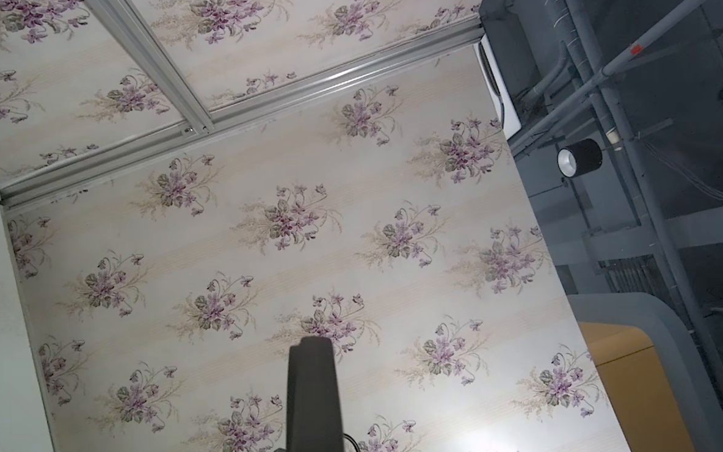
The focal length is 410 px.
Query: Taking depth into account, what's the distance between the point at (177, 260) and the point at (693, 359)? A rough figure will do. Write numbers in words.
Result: ninety-six inches
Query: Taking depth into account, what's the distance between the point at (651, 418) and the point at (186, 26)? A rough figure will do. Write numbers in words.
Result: one hundred one inches
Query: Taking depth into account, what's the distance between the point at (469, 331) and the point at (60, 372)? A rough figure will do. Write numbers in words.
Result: thirty-one inches
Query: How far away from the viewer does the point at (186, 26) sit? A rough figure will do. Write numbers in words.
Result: twenty-three inches
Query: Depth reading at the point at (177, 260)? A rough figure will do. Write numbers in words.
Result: thirty inches
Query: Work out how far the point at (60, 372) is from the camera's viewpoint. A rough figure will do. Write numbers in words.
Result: twenty-eight inches
